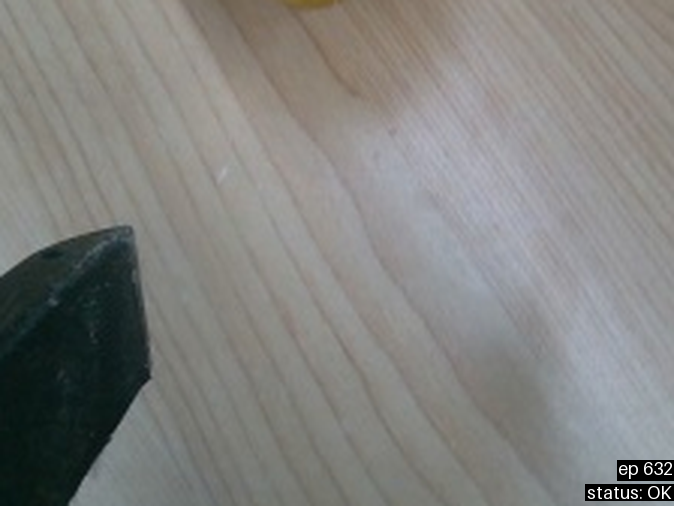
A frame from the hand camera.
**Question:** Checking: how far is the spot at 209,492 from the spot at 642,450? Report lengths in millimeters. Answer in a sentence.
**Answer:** I'd say 104 millimetres.

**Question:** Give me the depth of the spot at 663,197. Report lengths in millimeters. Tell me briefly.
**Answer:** 163 millimetres or so.

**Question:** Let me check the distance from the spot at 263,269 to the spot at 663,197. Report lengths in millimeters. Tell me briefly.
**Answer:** Best guess: 105 millimetres.

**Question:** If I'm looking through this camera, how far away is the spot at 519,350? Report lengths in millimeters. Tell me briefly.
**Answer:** Somewhere near 160 millimetres.

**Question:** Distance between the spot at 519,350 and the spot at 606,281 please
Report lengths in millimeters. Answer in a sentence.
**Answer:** They're about 29 millimetres apart.

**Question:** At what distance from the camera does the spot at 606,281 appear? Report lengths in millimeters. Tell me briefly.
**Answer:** 161 millimetres or so.

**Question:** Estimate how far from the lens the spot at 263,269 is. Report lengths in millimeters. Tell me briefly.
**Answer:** Looks like 167 millimetres.

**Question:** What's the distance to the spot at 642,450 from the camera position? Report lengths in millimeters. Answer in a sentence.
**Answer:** It's roughly 155 millimetres from the lens.

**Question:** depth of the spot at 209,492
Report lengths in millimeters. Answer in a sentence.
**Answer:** It's 161 millimetres away.

